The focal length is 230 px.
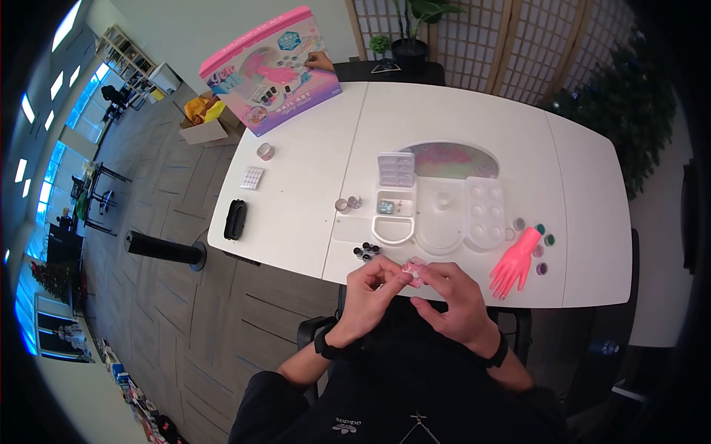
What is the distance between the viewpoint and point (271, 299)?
130.6cm

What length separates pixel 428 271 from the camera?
243mm

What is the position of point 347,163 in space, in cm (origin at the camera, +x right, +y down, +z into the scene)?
(-1.1, -13.5, 56.7)

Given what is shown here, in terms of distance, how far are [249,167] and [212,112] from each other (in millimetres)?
1288

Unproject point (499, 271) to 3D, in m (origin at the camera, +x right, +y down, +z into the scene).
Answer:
(0.320, 0.118, 0.411)

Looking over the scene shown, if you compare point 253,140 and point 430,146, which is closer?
point 430,146

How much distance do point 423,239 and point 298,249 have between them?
288 millimetres

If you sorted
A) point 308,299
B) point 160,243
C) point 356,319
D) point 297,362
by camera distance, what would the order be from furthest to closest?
1. point 160,243
2. point 308,299
3. point 297,362
4. point 356,319

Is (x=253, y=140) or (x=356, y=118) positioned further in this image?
(x=253, y=140)

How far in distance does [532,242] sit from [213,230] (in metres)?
0.853

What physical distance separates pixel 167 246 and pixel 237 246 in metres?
1.973

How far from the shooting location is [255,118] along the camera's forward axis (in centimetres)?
59.5

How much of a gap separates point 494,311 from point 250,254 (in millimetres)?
748

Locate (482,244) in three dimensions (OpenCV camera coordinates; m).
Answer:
(0.271, 0.057, 0.414)

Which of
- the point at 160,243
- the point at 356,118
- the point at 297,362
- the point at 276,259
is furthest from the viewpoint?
the point at 160,243

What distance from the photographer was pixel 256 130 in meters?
0.629

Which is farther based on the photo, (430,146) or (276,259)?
(276,259)

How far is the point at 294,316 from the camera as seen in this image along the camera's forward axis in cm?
125.5

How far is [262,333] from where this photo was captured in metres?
1.228

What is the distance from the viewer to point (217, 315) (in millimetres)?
1357

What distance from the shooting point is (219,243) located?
58.7 cm

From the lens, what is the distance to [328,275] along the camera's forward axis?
19.65 inches

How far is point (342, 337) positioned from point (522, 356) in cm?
48.0
